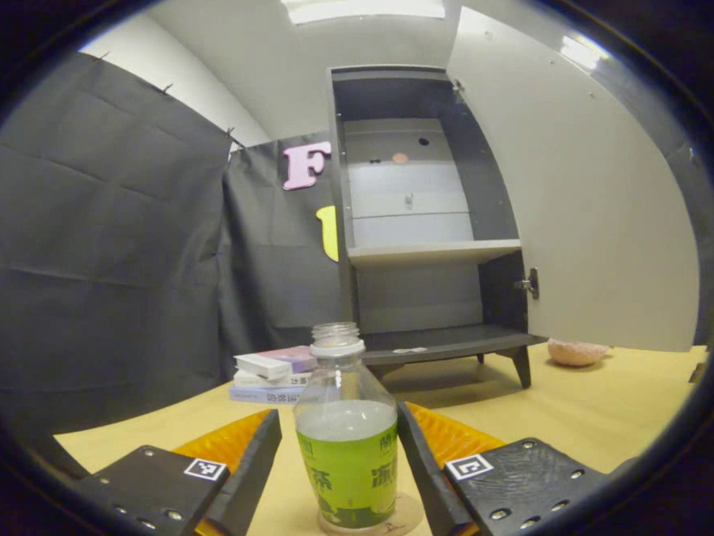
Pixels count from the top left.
Operator: Give a pixel on a grey cabinet, and its distance along the optical axis in centimeters.
Robot: (423, 221), 47.0 centimetres
